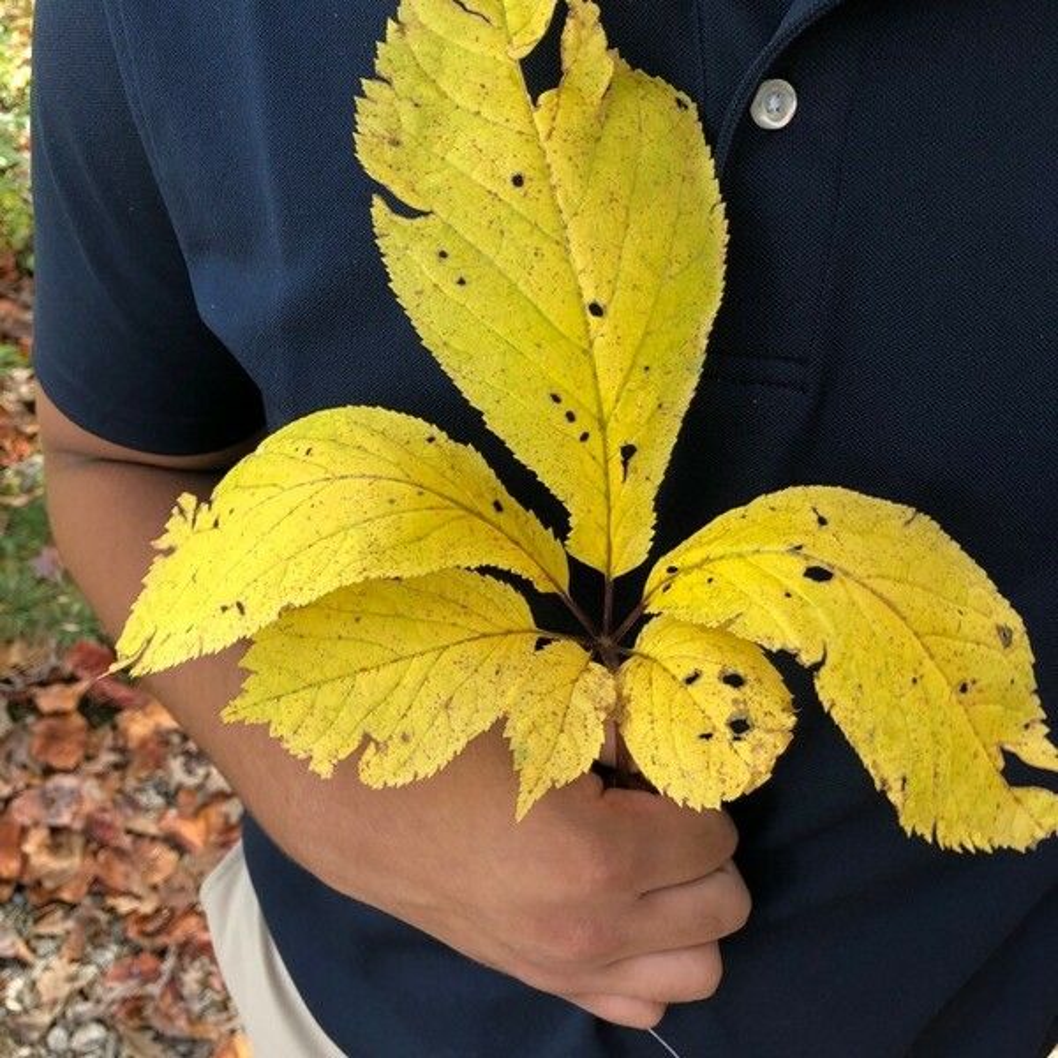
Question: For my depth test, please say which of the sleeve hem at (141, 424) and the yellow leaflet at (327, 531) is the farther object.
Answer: The sleeve hem.

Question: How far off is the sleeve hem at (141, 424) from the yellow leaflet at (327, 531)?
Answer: 297 mm.

